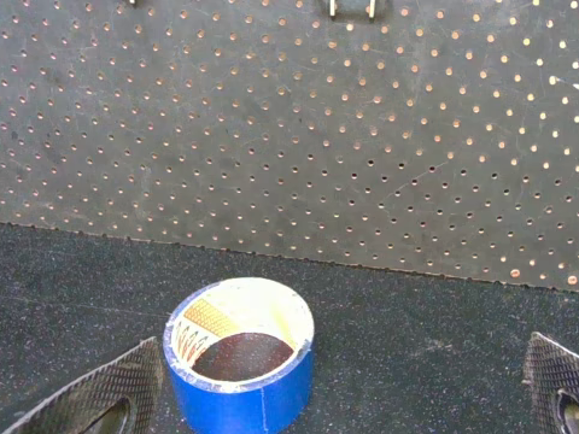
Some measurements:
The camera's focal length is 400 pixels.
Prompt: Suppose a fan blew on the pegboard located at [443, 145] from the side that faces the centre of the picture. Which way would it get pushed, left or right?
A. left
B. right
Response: B

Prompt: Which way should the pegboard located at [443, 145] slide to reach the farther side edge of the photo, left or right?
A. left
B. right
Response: A

